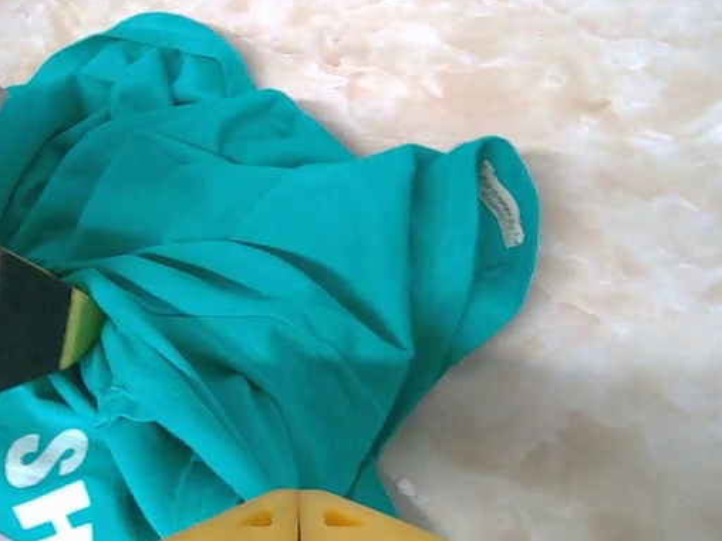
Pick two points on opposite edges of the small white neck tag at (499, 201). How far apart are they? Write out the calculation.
True span ≈ 3.8 cm
Endpoints: (480, 166), (521, 243)
Apparent span = √((521 − 480)² + (243 − 166)²) = 87 px
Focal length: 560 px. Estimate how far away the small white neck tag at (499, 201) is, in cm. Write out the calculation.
Distance = focal length × true span / apparent span = 560 × 3.8 / 87 = 24.5 cm
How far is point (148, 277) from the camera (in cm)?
24.6
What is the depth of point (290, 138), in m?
0.290
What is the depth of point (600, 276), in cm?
25.2
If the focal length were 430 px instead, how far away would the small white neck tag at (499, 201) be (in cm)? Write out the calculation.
Distance = focal length × true span / apparent span = 430 × 3.8 / 87 = 18.8 cm
